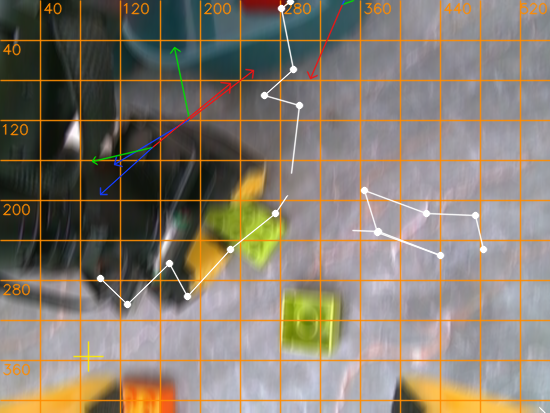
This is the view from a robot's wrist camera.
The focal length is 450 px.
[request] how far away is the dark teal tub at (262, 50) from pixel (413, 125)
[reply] 10.2 cm
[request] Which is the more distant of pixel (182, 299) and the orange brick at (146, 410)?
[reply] The orange brick at (146, 410)
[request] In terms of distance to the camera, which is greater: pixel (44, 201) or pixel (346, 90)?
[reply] Pixel (346, 90)
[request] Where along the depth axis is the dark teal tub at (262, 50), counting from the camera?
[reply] 27.0 cm
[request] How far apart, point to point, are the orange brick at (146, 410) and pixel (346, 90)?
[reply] 25.4 cm
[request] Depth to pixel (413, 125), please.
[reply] 27.6 cm
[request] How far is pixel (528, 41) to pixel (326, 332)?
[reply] 20.2 cm
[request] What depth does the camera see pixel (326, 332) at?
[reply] 26.6 cm
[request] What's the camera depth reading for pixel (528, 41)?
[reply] 25.9 cm
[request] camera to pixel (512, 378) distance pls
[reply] 24.0 cm
